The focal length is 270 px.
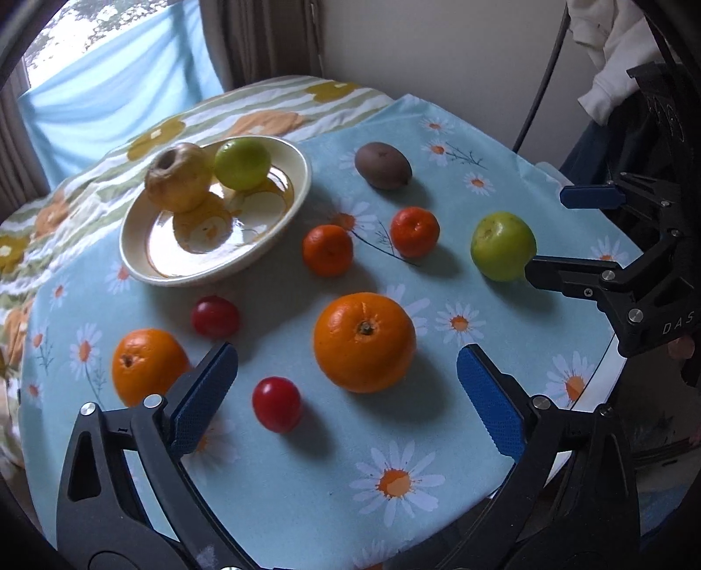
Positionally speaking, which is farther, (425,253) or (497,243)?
(425,253)

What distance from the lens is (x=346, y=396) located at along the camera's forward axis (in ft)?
0.50

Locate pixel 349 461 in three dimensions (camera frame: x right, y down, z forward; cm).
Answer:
(0.0, 11.2, 12.8)

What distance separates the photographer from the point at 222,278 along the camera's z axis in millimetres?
197

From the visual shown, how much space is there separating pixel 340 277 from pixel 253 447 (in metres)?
0.14

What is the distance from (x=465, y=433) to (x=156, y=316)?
0.24 metres

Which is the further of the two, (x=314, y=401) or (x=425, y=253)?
(x=425, y=253)

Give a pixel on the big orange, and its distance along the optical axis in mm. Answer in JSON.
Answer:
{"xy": [365, 342], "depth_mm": 128}

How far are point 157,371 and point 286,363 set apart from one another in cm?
8.3

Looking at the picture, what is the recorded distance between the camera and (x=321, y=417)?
14.4 centimetres

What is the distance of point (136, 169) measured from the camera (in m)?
0.64

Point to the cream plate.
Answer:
[249,245]

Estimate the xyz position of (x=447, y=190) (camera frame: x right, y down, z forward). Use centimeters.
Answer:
(10.2, -8.0, 25.8)

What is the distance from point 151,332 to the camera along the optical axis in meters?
0.13

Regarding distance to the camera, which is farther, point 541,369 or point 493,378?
point 541,369

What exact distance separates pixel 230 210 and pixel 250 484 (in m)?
0.23

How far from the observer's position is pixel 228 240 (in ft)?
0.70

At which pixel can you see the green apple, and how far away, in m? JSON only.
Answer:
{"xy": [503, 246], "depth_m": 0.166}

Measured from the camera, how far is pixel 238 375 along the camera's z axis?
15.8cm

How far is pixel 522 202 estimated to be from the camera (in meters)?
0.25
